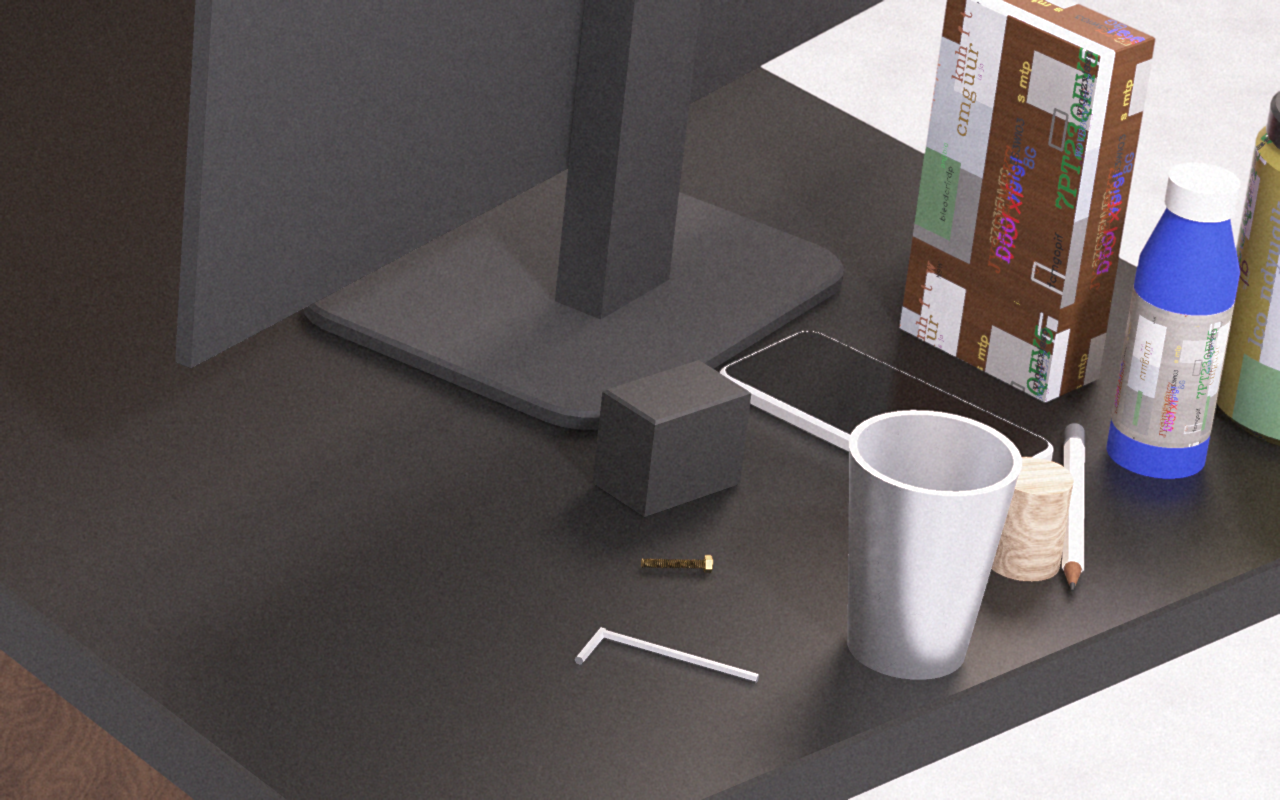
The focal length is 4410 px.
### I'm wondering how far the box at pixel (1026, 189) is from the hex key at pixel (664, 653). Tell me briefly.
That's roughly 0.32 metres.

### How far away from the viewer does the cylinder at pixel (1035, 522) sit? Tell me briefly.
Looks like 1.79 metres.

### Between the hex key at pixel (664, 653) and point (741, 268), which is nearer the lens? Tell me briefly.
The hex key at pixel (664, 653) is nearer the lens.

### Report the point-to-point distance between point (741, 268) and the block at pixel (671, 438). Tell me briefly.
That's roughly 0.22 metres.

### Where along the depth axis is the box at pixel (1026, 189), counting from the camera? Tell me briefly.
I'd estimate 1.92 metres.

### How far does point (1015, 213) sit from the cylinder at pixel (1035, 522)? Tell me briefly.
Straight line: 0.19 metres.

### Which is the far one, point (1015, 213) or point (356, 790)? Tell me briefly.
Point (1015, 213) is the farther one.

